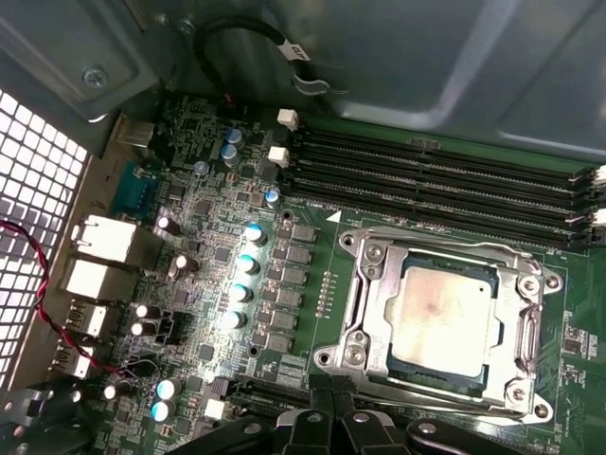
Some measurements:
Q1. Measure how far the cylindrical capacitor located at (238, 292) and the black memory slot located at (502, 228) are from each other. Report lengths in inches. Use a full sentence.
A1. The cylindrical capacitor located at (238, 292) and the black memory slot located at (502, 228) sit about 5.0 inches from each other.

